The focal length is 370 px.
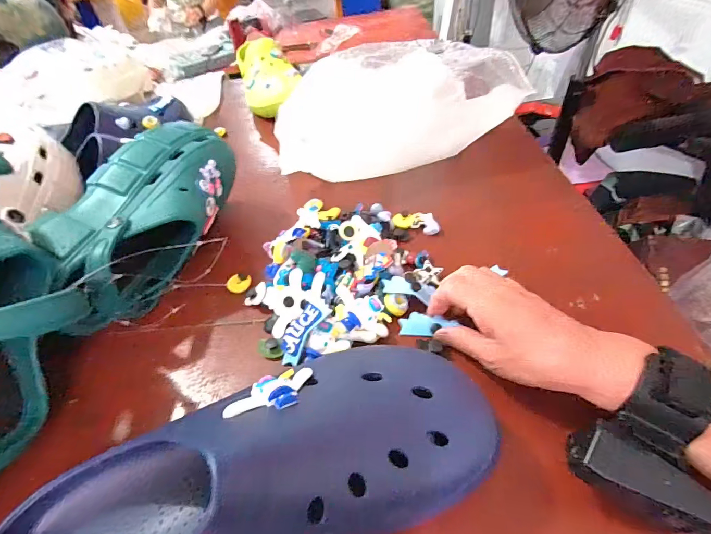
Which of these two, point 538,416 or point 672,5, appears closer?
point 538,416

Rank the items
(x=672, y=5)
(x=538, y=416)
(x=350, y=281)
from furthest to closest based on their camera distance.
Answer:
(x=672, y=5)
(x=350, y=281)
(x=538, y=416)

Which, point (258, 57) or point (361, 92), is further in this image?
point (258, 57)

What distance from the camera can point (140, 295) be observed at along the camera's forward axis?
15.04 inches

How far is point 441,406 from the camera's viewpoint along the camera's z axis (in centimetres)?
22.5

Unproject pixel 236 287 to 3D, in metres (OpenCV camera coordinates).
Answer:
(-0.125, 0.021, 0.387)

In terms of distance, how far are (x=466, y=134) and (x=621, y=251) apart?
8.54 inches

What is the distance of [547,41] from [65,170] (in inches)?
40.50

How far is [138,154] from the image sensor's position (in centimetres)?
37.9

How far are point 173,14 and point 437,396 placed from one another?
2.74 m

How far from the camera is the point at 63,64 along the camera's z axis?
690 mm

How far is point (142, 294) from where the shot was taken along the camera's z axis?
38.4 centimetres

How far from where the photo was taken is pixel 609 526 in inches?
8.71

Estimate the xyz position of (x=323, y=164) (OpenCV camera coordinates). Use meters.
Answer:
(-0.044, -0.138, 0.501)

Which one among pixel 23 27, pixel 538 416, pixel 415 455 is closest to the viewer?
pixel 415 455

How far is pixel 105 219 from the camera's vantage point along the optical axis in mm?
340

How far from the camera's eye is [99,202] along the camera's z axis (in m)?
0.35

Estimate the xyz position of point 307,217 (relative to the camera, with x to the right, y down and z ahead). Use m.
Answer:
(-0.059, -0.060, 0.451)

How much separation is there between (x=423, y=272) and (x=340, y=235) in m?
0.10

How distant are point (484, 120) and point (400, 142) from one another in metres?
0.11

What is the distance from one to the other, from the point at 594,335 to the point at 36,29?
1.55 metres

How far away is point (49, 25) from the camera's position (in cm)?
109.1
